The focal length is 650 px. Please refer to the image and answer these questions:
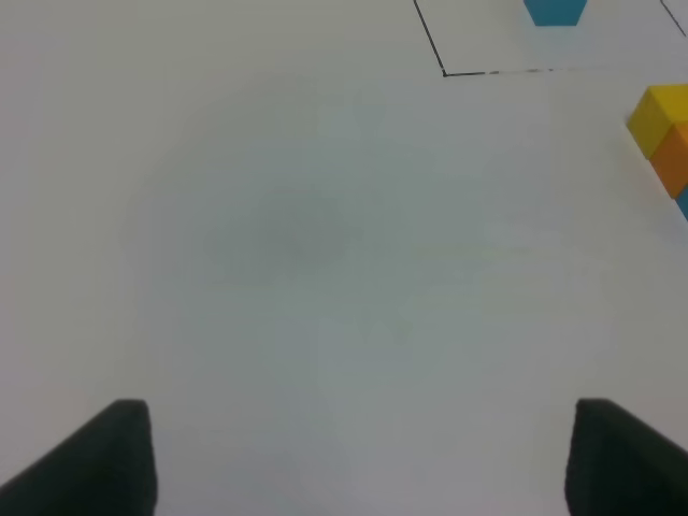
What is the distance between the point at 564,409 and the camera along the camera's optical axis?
37.4 centimetres

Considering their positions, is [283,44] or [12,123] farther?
[283,44]

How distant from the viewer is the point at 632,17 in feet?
1.932

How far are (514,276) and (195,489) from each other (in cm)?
23.1

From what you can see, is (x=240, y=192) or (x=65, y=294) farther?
(x=240, y=192)

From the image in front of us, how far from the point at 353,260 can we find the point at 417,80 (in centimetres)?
18.3

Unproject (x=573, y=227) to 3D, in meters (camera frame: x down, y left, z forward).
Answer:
(-0.024, -0.153, 0.449)

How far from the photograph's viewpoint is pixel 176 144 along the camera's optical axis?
46.1 centimetres

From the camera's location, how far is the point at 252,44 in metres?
0.527

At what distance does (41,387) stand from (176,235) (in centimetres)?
11.9

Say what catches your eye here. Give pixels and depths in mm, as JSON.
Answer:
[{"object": "blocks", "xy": [665, 139], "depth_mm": 467}]

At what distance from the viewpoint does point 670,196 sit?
47.1 cm

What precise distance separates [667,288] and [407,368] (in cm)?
18.3

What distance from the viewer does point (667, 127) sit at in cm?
46.4

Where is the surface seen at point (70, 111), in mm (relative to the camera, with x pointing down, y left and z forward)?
(-108, 199, 469)

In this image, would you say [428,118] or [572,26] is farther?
[572,26]

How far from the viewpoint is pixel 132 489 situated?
0.375 feet

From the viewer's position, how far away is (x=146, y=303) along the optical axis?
38.9 cm
